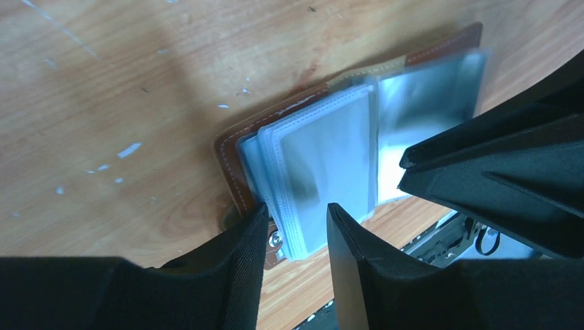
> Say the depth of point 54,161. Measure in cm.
9.8 cm, roughly.
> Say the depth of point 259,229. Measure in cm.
12.3 cm, roughly.
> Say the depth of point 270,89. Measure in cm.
12.5 cm, roughly.
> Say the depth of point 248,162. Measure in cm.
13.1 cm, roughly.
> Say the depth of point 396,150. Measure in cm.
17.6 cm, roughly.
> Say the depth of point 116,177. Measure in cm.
11.1 cm, roughly.
